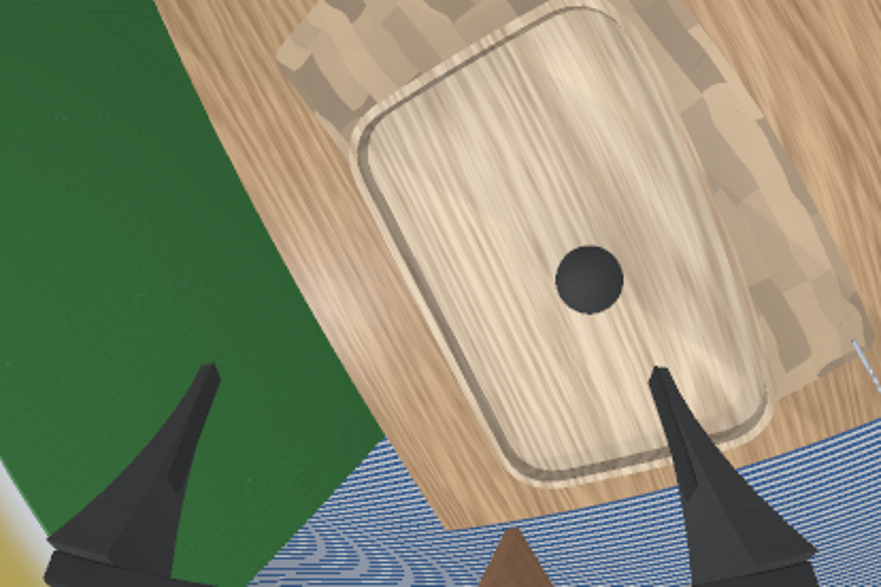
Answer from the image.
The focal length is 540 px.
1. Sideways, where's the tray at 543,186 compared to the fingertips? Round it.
Right 0.07 m
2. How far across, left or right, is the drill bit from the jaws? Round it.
Right 0.29 m
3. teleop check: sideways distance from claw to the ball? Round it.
Right 0.09 m
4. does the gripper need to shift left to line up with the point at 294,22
Yes
